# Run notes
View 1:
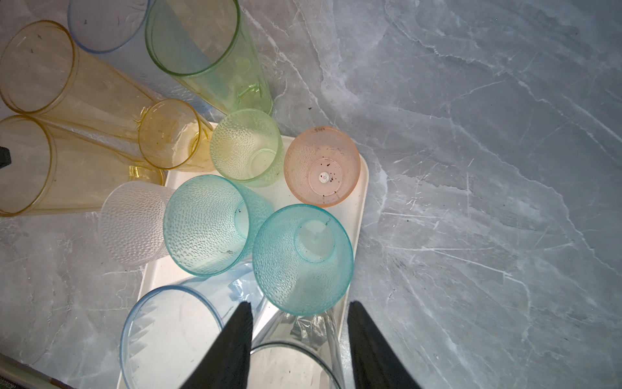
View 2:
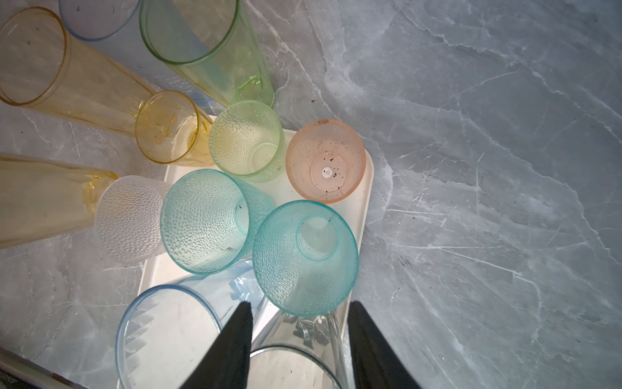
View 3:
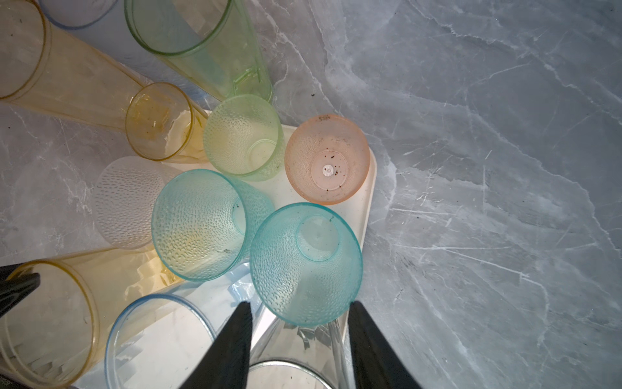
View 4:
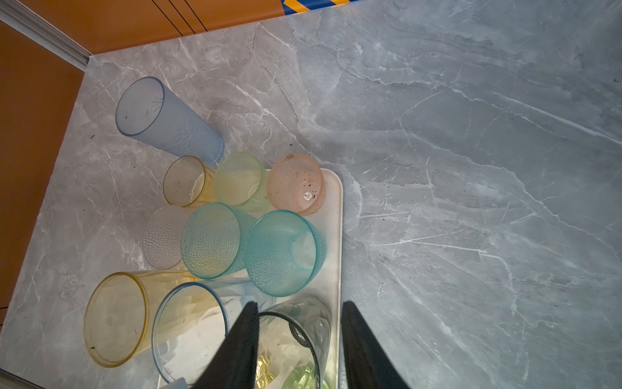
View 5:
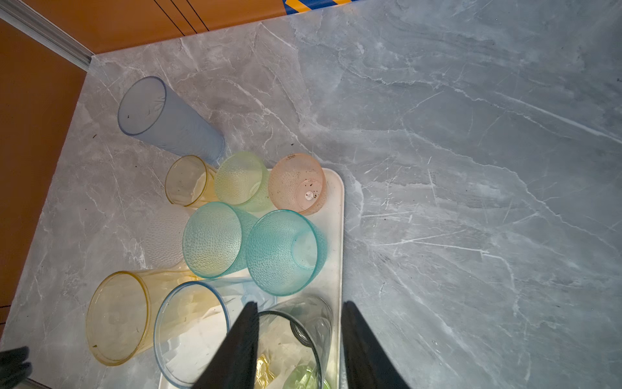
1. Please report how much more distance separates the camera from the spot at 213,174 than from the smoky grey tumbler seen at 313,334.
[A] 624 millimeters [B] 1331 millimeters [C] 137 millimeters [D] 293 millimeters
C
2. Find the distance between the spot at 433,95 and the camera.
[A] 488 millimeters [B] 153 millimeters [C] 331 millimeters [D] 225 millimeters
C
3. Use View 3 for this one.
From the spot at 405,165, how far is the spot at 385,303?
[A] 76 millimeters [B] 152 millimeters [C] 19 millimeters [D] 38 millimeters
B
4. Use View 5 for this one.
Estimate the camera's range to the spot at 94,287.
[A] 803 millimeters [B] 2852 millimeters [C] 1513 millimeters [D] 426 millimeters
D
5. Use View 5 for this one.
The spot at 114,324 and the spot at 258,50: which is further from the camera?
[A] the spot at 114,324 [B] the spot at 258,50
B
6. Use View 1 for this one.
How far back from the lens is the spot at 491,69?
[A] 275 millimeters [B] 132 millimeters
A
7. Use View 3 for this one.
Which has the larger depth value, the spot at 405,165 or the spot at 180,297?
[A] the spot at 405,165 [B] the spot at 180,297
A
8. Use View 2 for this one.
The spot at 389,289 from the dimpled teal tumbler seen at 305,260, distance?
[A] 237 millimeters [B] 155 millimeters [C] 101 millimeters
B
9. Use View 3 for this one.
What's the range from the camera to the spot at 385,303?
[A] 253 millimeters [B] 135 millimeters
A
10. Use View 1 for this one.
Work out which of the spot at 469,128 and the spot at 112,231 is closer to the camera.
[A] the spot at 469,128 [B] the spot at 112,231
B
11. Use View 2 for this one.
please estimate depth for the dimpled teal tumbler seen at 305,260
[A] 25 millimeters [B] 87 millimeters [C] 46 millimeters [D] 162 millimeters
D
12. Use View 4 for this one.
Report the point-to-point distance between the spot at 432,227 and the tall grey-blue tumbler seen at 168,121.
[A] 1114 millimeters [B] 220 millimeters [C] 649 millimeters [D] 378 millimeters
D
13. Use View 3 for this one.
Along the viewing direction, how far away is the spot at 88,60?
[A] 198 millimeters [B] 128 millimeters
A
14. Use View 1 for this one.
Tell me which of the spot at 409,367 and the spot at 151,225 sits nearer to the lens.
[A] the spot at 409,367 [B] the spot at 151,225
B
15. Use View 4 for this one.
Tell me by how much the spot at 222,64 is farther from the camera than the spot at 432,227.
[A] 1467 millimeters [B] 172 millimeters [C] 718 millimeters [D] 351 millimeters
B
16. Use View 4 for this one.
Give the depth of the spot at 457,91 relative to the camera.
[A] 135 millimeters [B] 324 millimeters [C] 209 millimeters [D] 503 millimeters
B
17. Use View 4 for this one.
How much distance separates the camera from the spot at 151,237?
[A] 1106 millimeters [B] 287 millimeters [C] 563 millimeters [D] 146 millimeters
B
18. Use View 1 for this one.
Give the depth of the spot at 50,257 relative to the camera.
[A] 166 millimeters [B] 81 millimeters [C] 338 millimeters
C
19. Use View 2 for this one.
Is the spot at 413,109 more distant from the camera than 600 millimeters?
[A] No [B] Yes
A
